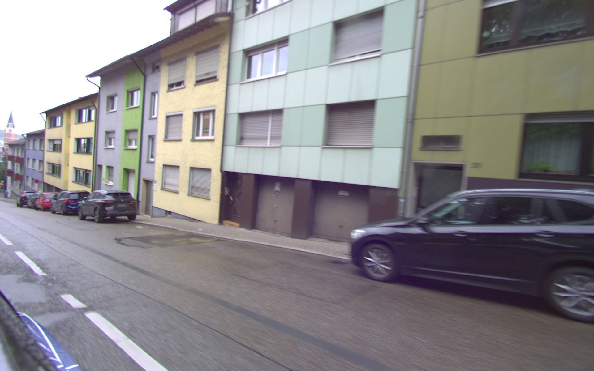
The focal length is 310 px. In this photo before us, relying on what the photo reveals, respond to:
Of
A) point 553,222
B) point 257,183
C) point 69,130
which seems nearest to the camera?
point 553,222

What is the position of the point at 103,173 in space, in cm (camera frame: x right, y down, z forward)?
(-1495, -85, 2440)

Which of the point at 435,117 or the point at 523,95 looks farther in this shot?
the point at 435,117

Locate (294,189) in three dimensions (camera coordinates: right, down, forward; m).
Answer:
(0.06, 0.16, 11.34)

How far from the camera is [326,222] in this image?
10.3 m

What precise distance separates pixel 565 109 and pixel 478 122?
1.52 m

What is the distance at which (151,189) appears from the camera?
1892cm

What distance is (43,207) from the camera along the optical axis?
24679 mm

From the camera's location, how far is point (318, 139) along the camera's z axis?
10.2m

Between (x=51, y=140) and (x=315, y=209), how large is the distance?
42.0 m

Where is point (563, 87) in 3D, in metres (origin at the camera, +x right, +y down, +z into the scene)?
(5.41, -1.87, 6.16)

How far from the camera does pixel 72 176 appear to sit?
1195 inches

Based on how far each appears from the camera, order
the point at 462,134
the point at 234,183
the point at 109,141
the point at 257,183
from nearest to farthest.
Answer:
the point at 462,134, the point at 257,183, the point at 234,183, the point at 109,141

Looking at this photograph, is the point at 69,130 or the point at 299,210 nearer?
the point at 299,210

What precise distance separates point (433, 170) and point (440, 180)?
313 mm

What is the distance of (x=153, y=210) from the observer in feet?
60.5

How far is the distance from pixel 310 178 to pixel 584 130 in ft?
22.2

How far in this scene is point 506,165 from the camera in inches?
267

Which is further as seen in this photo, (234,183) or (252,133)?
(234,183)

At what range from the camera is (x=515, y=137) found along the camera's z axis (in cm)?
668

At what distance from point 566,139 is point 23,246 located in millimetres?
13463

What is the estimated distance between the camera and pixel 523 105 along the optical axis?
6579mm

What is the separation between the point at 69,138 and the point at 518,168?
39075mm
